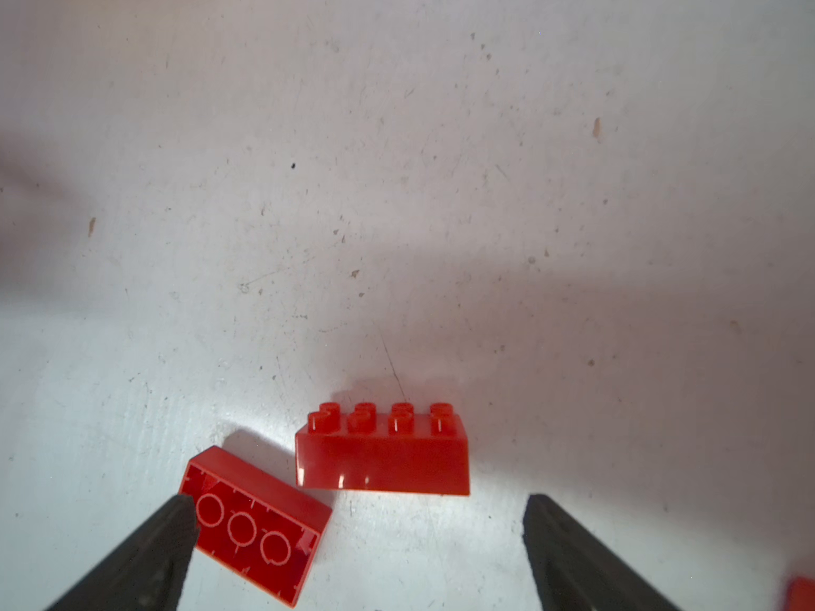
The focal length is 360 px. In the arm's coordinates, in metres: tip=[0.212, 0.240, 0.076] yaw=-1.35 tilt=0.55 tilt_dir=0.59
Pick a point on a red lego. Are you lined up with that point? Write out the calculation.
Red lego: at (261, 521)
Where the gripper would land: (372, 464)
Gap right in the picture ≈ -0.050 m
Gap up in the picture ≈ -0.029 m
Picture right, in the arm's axes = (cos(yaw), sin(yaw)) = (cos(-1.35), sin(-1.35)) = (0.219, -0.976)
Picture up, in the arm's axes = (-sin(yaw), cos(yaw)) = (0.976, 0.219)
Move = gap right * picture right + gap up * picture up = -0.050 * (0.219, -0.976) + (-0.029) * (0.976, 0.219) = (-0.039, 0.042) m
Goal = tip + move = (0.212, 0.240) + (-0.039, 0.042) = (0.173, 0.282) m
Length of the move = sqrt((-0.039)^2 + 0.042^2) = 0.057 m
Lined up (within 0.02 m)? 0.057 >= 0.02, so no
